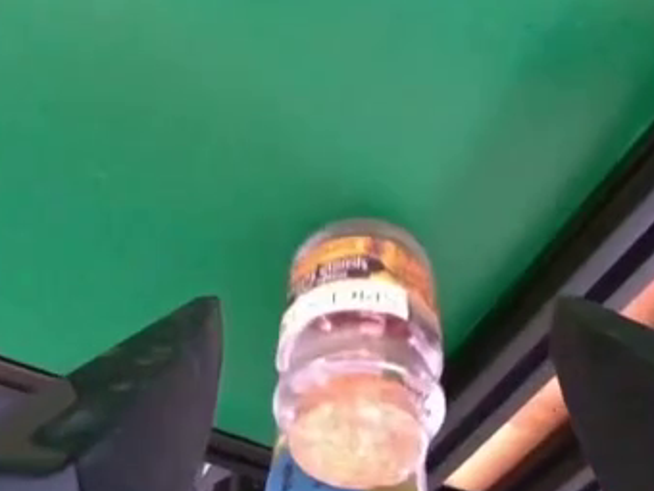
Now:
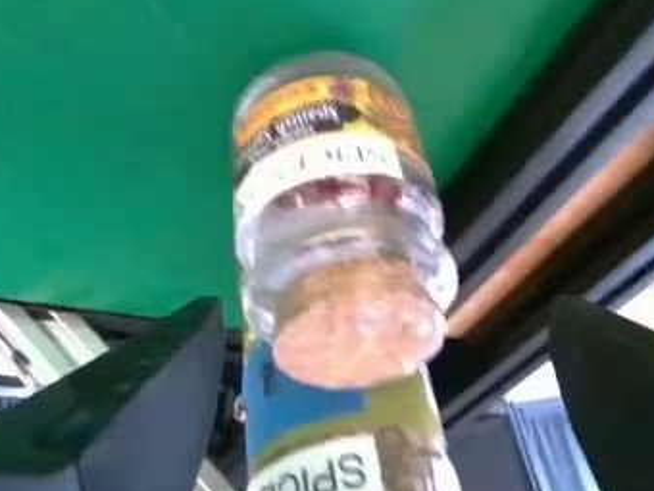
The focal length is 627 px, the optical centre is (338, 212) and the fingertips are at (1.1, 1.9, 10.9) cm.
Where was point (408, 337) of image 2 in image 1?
[398, 446]
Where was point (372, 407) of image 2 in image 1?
out of view
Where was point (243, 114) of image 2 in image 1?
[299, 259]
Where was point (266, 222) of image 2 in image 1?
[300, 339]
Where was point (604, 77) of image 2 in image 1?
[590, 258]
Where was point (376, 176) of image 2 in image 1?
[390, 315]
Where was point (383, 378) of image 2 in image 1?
[376, 481]
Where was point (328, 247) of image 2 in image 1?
[342, 362]
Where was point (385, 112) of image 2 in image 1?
[406, 269]
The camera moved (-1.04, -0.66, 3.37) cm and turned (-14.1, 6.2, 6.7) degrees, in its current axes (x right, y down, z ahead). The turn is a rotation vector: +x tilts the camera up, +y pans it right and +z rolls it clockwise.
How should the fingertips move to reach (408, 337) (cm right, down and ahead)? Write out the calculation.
Same point in image 1: (398, 446)
Lens distortion: small
With the camera's turn undone = (398, 446) rotated by (14.1, -6.2, -6.7) degrees = (345, 277)
Parallax in x = 345 − 408 = -63 px
Pixels from centre = 345 − 338 = 7 px
Depth = (focal length × move right − pixels from centre × move ahead) / parallax = (627 × (-1.04) − 7 × 3.37) / (-63) = (-652.08 − 23.59) / (-63) = -675.67 / (-63) = 10.7 cm
Right of the camera = (x − centre x) × depth / focal length = (408 − 338) × 10.7 / 627 = 1.2 cm
Down from the camera = (y − centre y) × depth / focal length = (337 − 212) × 10.7 / 627 = 2.1 cm
From the fingertips = (right, down, depth) − fingertips = (1.2, 2.1, 10.7) − (1.1, 1.9, 10.9) = (0.1, 0.2, -0.2) cm
If I closed now, would that point be between the fingertips? yes
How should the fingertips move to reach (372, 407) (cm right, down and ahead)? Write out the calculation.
Same point in image 1: out of view, so can't triangulate
Depth ≈ 12.5 cm
Right of the camera = (x − centre x) × depth / focal length = (372 − 338) × 12.5 / 627 = 0.7 cm
Down from the camera = (y − centre y) × depth / focal length = (407 − 212) × 12.5 / 627 = 3.9 cm
From the fingertips = (right, down, depth) − fingertips = (0.7, 3.9, 12.5) − (1.1, 1.9, 10.9) = (-0.4, 2.0, 1.6) cm
If I closed now, would that point be between the fingertips? no
